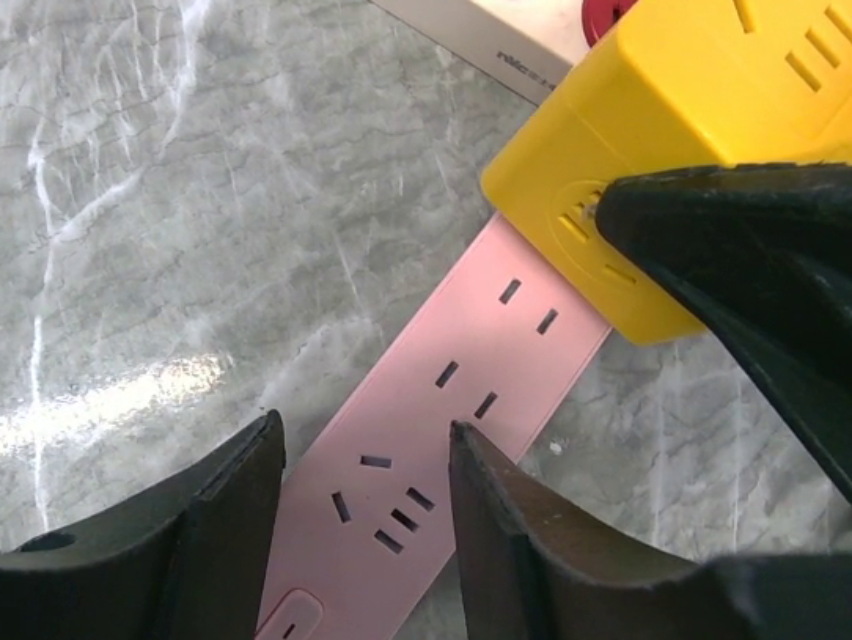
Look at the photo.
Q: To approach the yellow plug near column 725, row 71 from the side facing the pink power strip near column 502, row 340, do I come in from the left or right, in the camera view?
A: left
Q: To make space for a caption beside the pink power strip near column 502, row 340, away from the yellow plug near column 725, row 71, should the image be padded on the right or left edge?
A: left
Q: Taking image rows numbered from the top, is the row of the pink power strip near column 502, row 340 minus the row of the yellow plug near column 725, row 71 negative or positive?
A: positive
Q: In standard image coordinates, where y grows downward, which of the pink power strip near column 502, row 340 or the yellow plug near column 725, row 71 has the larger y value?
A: the pink power strip
